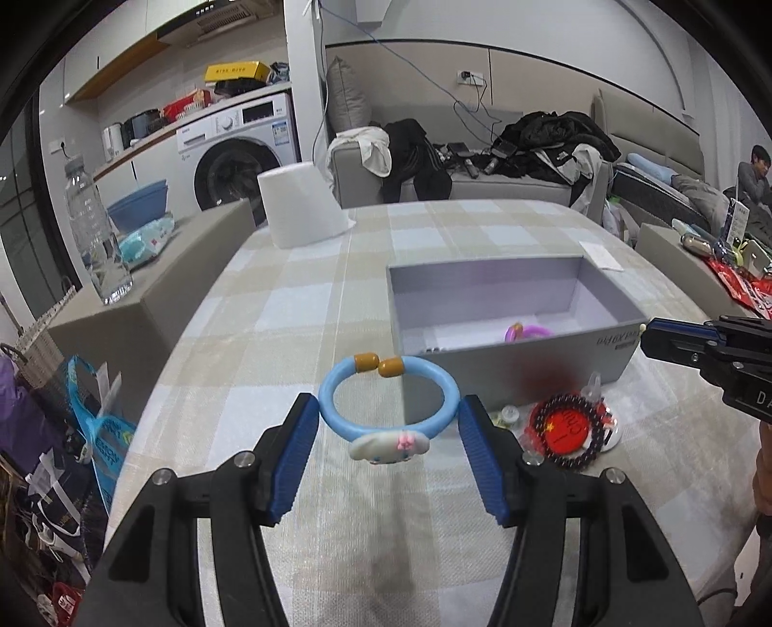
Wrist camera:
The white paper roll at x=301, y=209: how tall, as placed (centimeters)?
It stands 11.2 cm high.
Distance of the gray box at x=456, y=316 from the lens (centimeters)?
I'd estimate 25.2 cm.
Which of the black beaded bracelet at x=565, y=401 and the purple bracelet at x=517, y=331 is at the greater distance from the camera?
My answer is the purple bracelet.
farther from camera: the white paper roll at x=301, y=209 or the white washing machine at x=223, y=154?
Probably the white washing machine.
